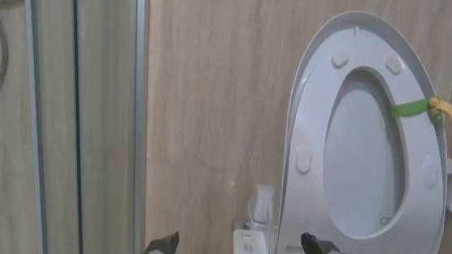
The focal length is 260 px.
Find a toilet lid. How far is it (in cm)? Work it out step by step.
Location: (363, 174)
Edges: (286, 133), (445, 147)
Size in pixels = sqrt((445 - 286)^2 + (147 - 133)^2) = 160 px
Actual size ≈ 37.0 cm
Depth = focal length * actual size / size in pixels = 260 * 37.0 / 160 = 60.1 cm
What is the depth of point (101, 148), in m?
0.669
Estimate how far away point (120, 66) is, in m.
0.771
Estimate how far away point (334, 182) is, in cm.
65.4
